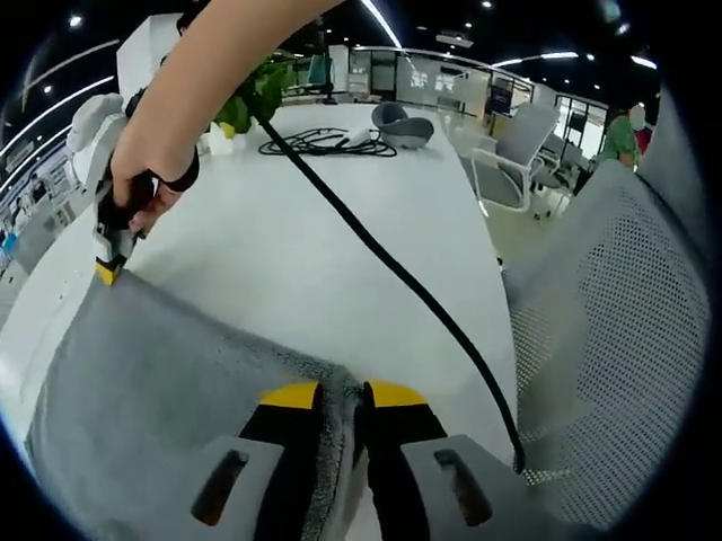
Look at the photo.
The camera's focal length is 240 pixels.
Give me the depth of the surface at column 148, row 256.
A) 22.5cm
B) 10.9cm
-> A
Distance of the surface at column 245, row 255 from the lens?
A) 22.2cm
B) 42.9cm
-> A
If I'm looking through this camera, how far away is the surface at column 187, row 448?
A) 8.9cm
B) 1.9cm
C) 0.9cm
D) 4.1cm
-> A
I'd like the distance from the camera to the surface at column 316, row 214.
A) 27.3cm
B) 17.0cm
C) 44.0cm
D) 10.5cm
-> A
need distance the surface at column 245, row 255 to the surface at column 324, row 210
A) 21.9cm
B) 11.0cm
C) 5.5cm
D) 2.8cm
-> B
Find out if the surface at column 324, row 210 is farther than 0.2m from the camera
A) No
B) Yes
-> B
